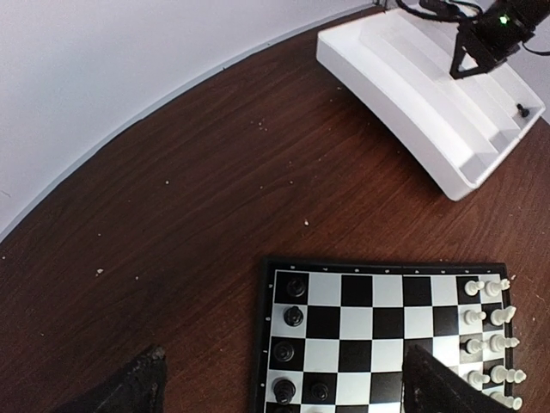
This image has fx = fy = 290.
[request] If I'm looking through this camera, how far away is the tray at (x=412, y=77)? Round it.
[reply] I'd say 35 cm.
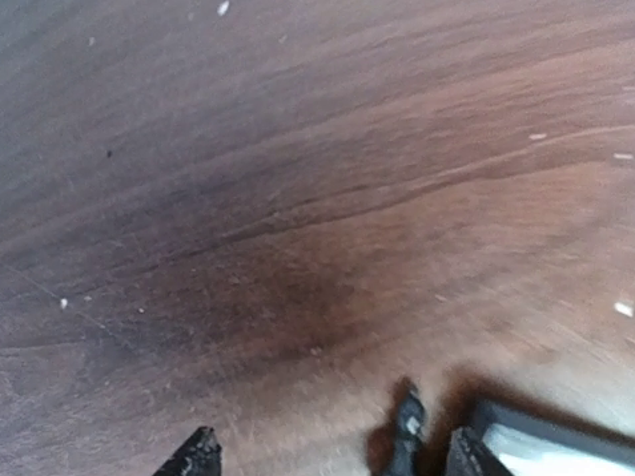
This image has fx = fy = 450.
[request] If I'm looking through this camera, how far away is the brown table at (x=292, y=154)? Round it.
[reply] I'd say 14 cm.
